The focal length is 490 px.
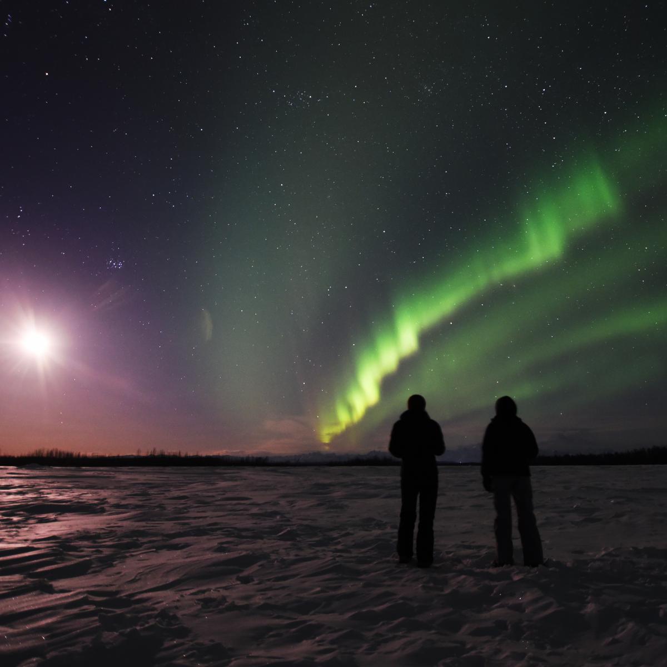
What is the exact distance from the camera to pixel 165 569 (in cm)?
524

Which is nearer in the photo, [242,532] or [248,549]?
[248,549]

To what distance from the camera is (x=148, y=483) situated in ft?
50.6

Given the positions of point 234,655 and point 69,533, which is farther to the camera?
point 69,533

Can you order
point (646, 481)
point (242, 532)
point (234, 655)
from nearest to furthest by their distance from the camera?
point (234, 655) < point (242, 532) < point (646, 481)

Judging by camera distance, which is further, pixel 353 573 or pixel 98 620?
pixel 353 573

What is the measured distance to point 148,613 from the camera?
12.8 feet

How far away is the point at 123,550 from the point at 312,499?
18.4ft

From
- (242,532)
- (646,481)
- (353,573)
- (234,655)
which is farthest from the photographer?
(646,481)

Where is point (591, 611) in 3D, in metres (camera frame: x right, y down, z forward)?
(1.98, 2.13, 3.74)

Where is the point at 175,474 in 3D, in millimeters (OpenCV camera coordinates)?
(-6373, 5701, 19672)

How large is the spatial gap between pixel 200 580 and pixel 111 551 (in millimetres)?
1856

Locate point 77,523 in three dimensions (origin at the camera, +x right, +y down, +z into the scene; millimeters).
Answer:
(-4137, 3077, 7891)

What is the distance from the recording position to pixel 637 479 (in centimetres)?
1388

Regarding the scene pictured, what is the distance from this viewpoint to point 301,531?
24.3 feet

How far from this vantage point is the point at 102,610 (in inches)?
156

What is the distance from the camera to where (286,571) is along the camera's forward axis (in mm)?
5203

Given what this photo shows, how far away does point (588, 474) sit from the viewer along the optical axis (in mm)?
16094

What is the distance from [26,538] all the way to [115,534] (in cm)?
111

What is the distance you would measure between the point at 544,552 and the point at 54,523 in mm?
7373

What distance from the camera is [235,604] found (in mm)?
4156

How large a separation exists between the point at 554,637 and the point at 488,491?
2443 millimetres

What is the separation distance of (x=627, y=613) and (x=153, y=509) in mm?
8332
